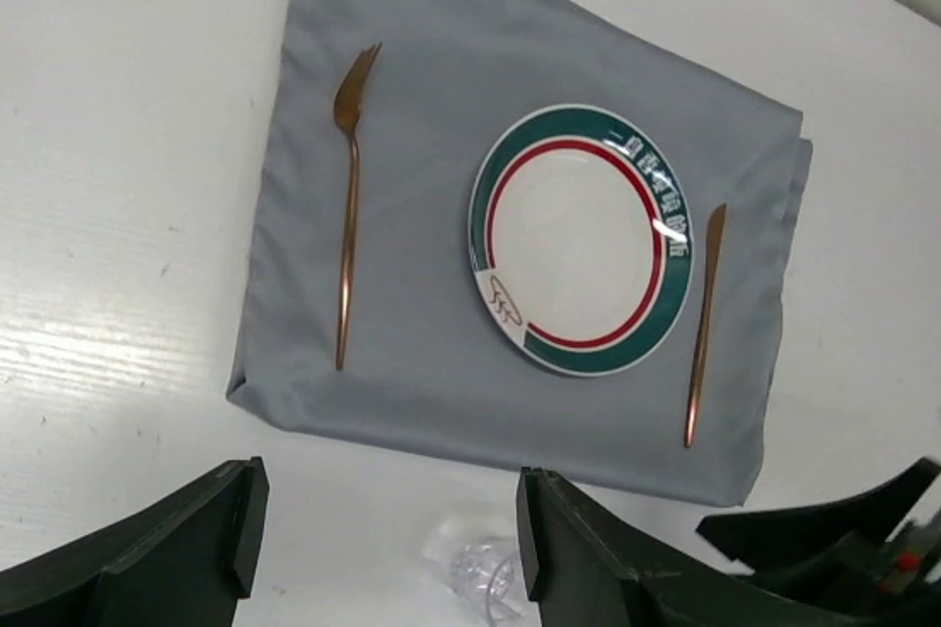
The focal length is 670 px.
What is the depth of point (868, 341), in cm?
65.1
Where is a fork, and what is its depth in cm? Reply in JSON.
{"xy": [348, 99], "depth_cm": 44.0}
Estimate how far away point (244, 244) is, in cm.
42.1
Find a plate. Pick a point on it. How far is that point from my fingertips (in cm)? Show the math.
Where the fingertips would meet: at (386, 479), depth: about 14.9 cm
Plate: at (578, 220), depth: about 51.0 cm
Forward = object depth - fingertip depth = 51.0 - 14.9 = 36.1 cm
Right of the fingertips: about 13.2 cm
Down from the fingertips: about -15.7 cm
Straight-line distance = sqrt(forward^2 + right^2 + down^2) = sqrt(36.1^2 + 13.2^2 + (-15.7)^2) = 41.5 cm
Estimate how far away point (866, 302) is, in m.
0.649
